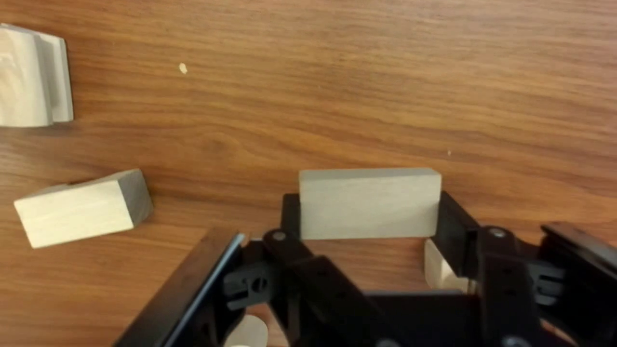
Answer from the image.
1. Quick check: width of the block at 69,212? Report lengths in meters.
roughly 0.032 m
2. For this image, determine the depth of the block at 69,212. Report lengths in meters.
roughly 0.200 m
